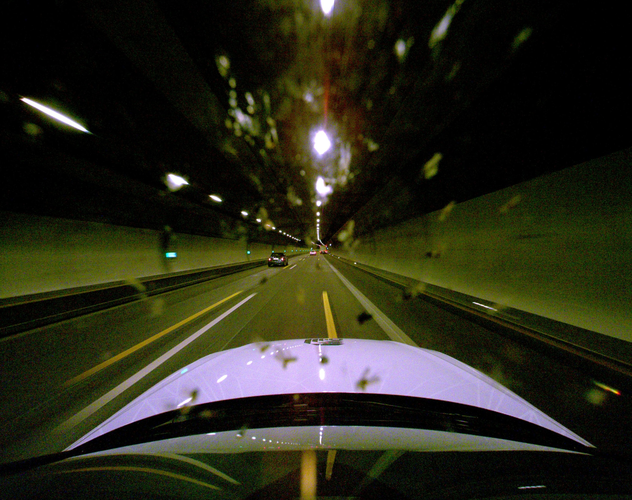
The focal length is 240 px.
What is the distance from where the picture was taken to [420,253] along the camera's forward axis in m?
11.2

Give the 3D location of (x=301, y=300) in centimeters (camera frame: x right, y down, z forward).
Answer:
(-56, 155, 709)

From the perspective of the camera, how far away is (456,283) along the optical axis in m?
8.04

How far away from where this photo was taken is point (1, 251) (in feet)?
26.6

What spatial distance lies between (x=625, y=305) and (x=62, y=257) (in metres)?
17.0

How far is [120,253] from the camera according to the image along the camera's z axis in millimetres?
12986

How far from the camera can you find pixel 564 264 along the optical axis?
15.6 feet

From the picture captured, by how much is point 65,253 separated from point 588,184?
1694cm

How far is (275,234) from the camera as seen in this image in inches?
1864

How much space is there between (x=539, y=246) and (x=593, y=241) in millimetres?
1035

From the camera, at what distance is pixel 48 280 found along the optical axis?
9402mm

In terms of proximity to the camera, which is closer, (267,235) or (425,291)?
(425,291)

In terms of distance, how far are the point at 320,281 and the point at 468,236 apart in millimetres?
6351

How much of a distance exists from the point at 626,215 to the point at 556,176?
53.0 inches

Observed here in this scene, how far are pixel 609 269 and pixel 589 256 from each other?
15.1 inches

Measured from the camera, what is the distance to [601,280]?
4086mm

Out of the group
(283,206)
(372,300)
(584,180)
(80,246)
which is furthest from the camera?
(283,206)

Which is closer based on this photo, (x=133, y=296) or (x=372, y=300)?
(x=372, y=300)

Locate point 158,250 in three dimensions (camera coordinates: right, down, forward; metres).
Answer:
(-11.08, 0.12, 16.16)

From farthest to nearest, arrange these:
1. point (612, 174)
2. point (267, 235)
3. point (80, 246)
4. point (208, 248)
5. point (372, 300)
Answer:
1. point (267, 235)
2. point (208, 248)
3. point (80, 246)
4. point (372, 300)
5. point (612, 174)

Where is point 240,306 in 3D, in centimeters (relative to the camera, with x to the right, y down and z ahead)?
(-222, 157, 652)

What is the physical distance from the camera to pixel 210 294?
8409mm

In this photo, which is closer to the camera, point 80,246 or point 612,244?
point 612,244
